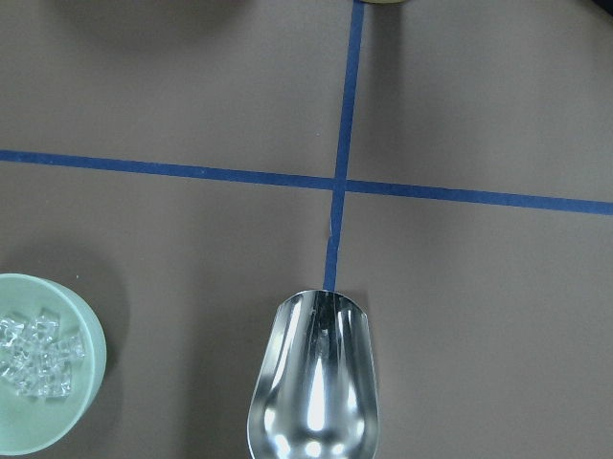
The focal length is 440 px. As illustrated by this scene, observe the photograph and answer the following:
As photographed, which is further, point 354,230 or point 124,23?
point 124,23

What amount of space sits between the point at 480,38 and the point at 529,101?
0.218 ft

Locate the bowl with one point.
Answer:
[81,383]

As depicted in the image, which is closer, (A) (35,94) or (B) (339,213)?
(B) (339,213)

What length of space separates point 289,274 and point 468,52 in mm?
239

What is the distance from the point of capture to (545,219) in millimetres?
359

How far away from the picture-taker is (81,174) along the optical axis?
39.4cm

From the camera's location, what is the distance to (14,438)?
0.361 metres

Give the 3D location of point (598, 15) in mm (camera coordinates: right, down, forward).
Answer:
(238, -175, 361)

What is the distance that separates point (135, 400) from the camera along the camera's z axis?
383 mm

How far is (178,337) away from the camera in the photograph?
38.1 centimetres

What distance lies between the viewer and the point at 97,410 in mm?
386

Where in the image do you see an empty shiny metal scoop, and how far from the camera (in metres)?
(316,392), 0.344 metres

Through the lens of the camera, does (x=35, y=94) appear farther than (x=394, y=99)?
Yes

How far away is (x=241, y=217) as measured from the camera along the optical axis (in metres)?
0.380

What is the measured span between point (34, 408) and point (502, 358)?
0.397 metres

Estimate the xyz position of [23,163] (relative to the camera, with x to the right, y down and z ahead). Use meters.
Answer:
(-0.257, -0.059, 0.399)

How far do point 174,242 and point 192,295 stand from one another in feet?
0.160

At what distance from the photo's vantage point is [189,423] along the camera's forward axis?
0.377 m
